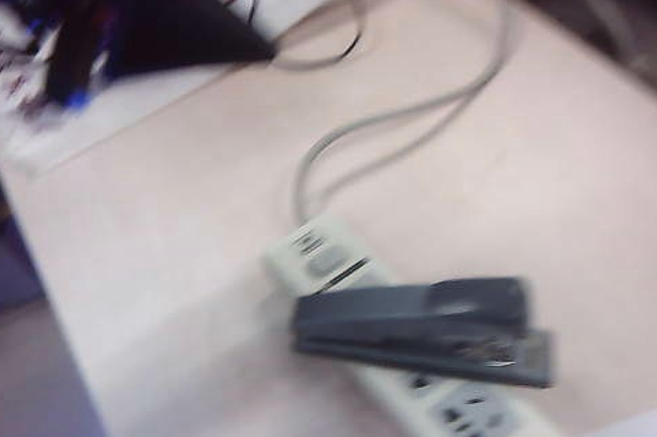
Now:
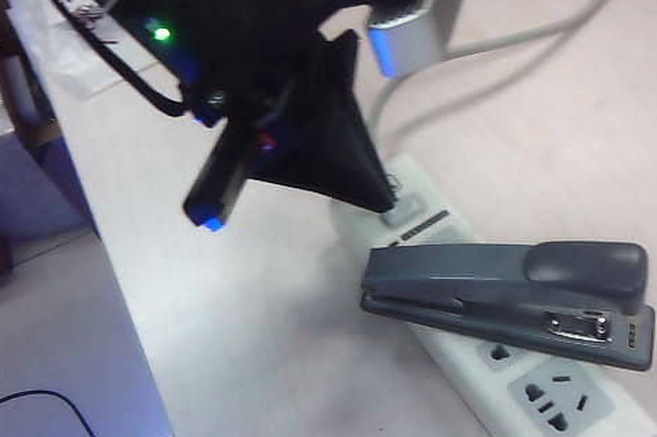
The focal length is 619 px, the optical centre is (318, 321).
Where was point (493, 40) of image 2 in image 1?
[404, 106]
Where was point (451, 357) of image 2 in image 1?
[376, 388]
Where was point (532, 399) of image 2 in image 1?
[451, 421]
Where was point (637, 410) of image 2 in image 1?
[541, 424]
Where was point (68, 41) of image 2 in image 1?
[17, 128]
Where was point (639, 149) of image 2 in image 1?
[537, 193]
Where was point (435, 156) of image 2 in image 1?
[358, 211]
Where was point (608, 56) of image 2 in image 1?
[505, 114]
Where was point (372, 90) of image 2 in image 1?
[300, 156]
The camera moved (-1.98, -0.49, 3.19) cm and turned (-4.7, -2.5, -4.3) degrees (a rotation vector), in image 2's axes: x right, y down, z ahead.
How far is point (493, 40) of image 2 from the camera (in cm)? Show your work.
Match in image 1: (404, 106)
Lens distortion: small
With the camera's turn undone = (404, 106) rotated by (4.7, 2.5, 4.3) degrees = (454, 54)
Parallax in x = 454 - 493 = -39 px
Pixels from centre = 454 - 318 = 136 px
Depth = (focal length × move right - pixels from centre × move ahead) / parallax = (619 × (-1.98) - 136 × 3.19) / (-39) = (-1225.62 - 433.84) / (-39) = -1659.46 / (-39) = 42.6 cm
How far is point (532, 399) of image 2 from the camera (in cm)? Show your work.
Match in image 1: (451, 421)
Lens distortion: small
With the camera's turn undone = (451, 421) rotated by (4.7, 2.5, 4.3) degrees = (472, 381)
Parallax in x = 472 - 532 = -60 px
Pixels from centre = 472 - 318 = 154 px
Depth = (focal length × move right - pixels from centre × move ahead) / parallax = (619 × (-1.98) - 154 × 3.19) / (-60) = (-1225.62 - 491.26) / (-60) = -1716.88 / (-60) = 28.6 cm
